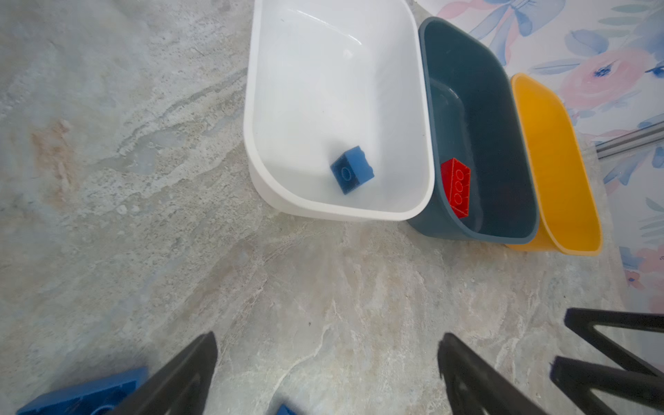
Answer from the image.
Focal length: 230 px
**Question:** Could a parallel gripper set to 8.7 cm close around the blue lego at pixel x=351, y=169?
**Answer:** Yes.

**Question:** what's the real distance the yellow tub at pixel x=570, y=228 to the white tub at pixel x=335, y=76
Measure in centimeters.
**Answer:** 41.5 cm.

**Question:** Compute the depth of the yellow tub at pixel x=570, y=228 in camera coordinates. Measure in centimeters.
**Answer:** 36.0 cm.

**Question:** Depth reading at the white tub at pixel x=335, y=76 (centimeters)?
**Answer:** 26.8 cm.

